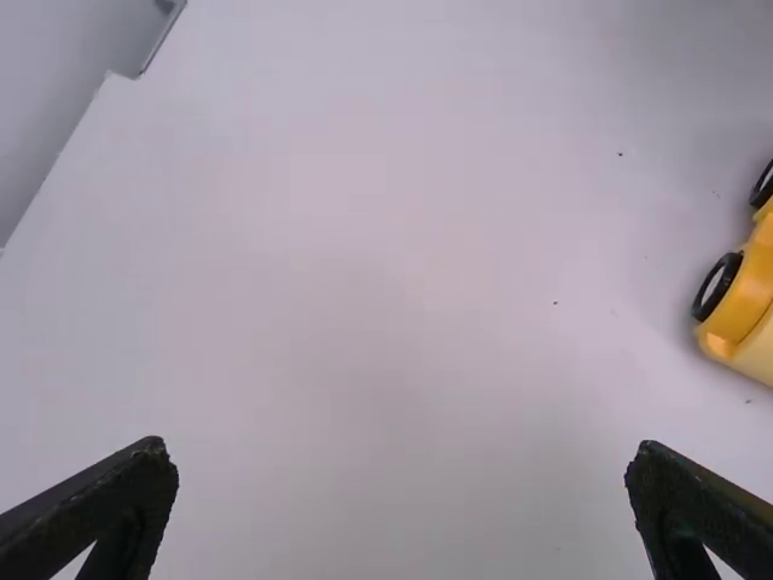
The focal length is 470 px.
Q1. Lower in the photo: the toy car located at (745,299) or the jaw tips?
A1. the jaw tips

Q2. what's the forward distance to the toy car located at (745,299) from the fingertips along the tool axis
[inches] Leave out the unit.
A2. 2.5

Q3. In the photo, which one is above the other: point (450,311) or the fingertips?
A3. point (450,311)

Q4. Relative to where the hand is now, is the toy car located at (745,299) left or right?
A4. right

